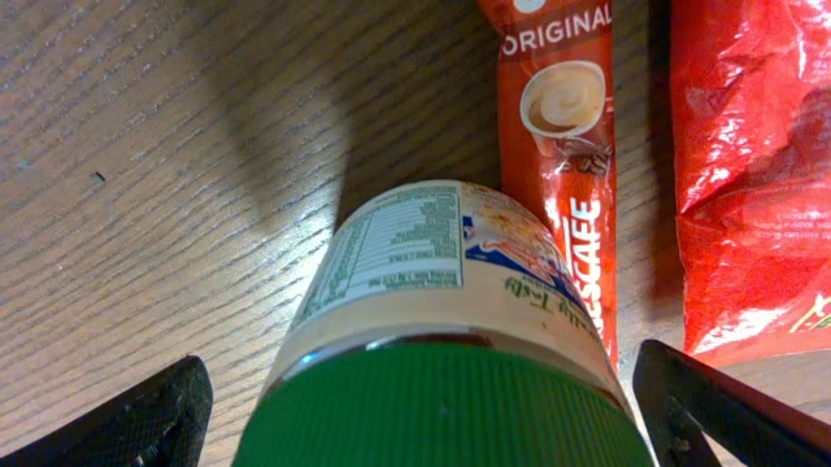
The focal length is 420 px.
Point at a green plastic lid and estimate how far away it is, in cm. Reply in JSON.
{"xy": [431, 404], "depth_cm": 5.3}
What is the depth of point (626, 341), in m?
0.14
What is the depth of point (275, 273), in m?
0.13
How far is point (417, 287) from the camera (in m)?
0.07
